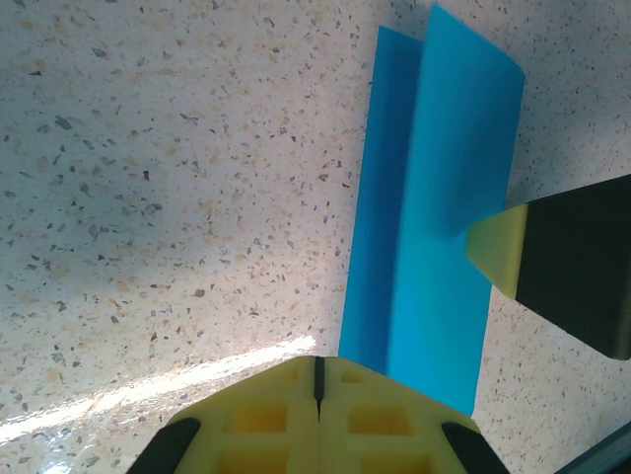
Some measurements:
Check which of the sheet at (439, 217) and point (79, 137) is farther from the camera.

The sheet at (439, 217)

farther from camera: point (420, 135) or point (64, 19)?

Point (420, 135)

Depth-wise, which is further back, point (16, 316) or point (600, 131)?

Point (600, 131)

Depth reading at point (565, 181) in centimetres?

25.0 cm

